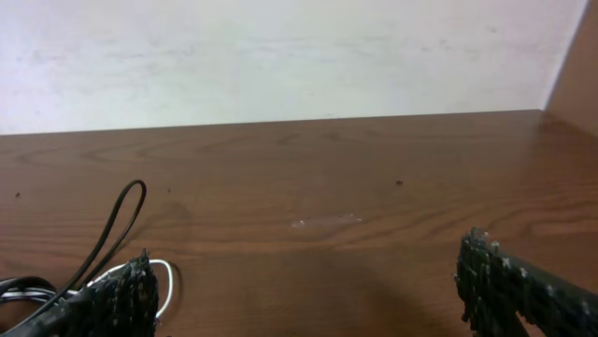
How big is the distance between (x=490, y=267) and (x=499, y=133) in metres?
0.583

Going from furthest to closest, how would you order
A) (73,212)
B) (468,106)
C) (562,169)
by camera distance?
(468,106)
(562,169)
(73,212)

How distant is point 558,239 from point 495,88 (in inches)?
15.14

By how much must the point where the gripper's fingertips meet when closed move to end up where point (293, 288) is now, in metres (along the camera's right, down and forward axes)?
(-0.002, 0.079, 0.188)

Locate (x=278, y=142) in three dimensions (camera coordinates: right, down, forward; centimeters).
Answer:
(-3.0, -4.3, 53.8)

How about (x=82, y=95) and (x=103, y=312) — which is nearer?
(x=103, y=312)

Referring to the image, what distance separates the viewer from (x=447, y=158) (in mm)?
479

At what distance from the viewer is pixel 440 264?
0.993 feet

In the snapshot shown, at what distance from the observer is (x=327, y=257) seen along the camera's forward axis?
31.4 cm

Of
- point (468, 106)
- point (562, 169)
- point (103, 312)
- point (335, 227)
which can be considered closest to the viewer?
point (103, 312)

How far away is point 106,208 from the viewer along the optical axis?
1.277 ft

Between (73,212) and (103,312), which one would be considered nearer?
(103,312)

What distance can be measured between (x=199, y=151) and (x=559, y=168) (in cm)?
56.3

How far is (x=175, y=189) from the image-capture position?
42.3 cm

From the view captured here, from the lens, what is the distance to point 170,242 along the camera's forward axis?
33.5 cm

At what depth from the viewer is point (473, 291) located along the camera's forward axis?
80mm

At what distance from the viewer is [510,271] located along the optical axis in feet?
0.232

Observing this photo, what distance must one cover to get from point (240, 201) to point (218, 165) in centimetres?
10.6

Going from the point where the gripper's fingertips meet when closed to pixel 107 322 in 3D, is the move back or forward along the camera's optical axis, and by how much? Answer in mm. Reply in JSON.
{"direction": "back", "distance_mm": 18}

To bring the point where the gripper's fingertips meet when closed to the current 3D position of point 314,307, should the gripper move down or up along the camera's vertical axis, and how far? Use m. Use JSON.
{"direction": "down", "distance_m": 0.089}

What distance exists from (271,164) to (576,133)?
0.559 m

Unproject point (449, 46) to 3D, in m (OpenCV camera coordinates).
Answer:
(0.286, -0.224, 0.559)

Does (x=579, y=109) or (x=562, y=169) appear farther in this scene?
(x=579, y=109)

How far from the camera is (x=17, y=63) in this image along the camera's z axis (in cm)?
52.9

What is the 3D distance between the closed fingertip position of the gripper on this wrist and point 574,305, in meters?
0.065

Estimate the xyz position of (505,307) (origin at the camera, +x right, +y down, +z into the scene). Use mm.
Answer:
(48, 32, 68)

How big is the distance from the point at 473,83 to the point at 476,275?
2.072ft
